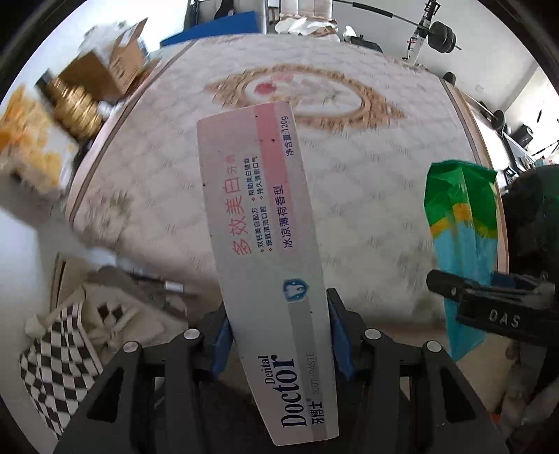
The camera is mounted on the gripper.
how much further back is pixel (279, 61) compared to pixel (411, 216)
Measure in cm. Number only.
10.8
What depth does the camera see pixel (389, 101) at (cm)? Number only.
34.4
Compare pixel (305, 202) with pixel (396, 161): which one is closer to the camera?
pixel (305, 202)
